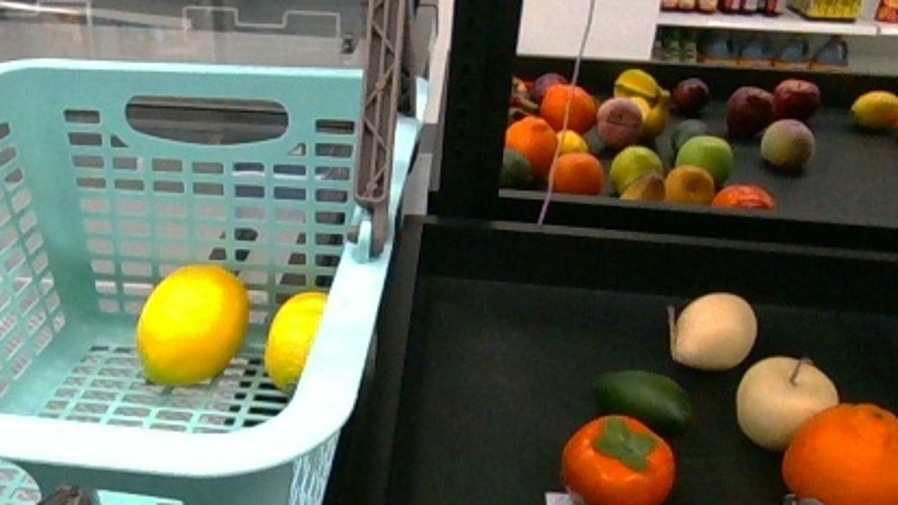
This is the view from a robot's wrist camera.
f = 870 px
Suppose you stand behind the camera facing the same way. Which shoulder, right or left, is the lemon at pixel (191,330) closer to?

left

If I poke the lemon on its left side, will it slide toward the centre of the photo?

yes

